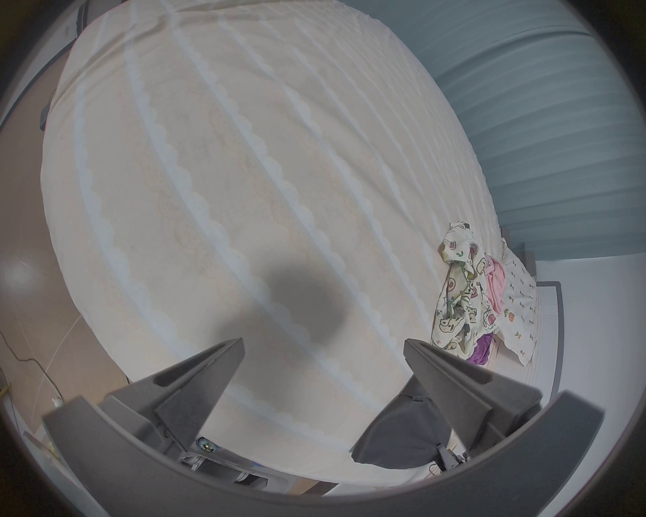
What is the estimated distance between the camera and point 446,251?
280 millimetres

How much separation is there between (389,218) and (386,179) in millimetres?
59

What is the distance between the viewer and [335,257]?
0.593ft

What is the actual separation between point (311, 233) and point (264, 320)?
91 mm

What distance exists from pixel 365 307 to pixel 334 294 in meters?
0.05

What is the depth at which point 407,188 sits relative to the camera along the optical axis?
0.839 ft

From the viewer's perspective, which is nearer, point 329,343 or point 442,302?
point 329,343

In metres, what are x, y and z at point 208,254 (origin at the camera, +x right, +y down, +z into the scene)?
(-0.089, -0.003, 0.122)

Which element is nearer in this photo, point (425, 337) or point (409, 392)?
point (409, 392)

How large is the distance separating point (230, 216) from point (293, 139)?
0.11 meters

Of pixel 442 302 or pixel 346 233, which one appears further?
pixel 442 302

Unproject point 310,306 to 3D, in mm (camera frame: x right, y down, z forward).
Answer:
(-12, 45, 163)

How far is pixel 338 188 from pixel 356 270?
0.309 feet

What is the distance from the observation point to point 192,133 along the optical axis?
0.11 meters

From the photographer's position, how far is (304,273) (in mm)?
162

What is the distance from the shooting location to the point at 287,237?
0.16 m

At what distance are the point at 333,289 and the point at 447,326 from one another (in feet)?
0.76

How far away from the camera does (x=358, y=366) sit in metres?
0.19

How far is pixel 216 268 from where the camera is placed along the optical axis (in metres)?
0.12

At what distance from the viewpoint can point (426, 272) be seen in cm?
26.7

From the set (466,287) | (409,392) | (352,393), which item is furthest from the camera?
(466,287)

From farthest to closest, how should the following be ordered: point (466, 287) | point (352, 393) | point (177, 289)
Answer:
point (466, 287)
point (352, 393)
point (177, 289)

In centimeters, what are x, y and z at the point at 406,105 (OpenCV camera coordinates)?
(20.1, -36.6, 30.7)
